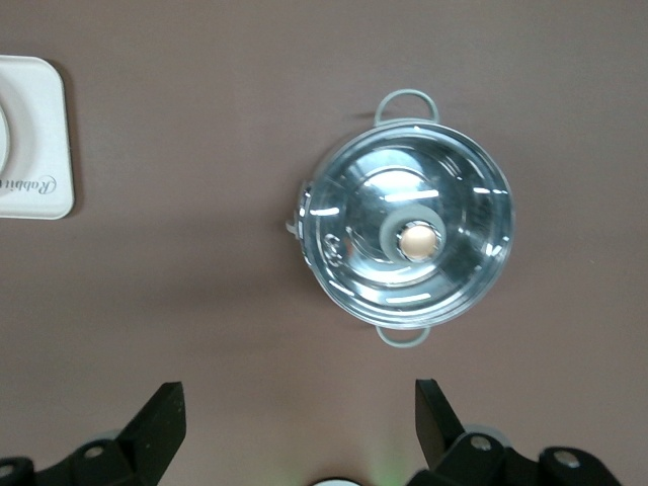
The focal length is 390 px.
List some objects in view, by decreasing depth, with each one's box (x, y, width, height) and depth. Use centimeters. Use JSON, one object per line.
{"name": "white round object", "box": [0, 105, 10, 67], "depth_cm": 54.5}
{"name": "pot with glass lid", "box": [288, 89, 226, 258], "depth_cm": 39.4}
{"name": "white round object", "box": [399, 224, 38, 37], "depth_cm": 39.1}

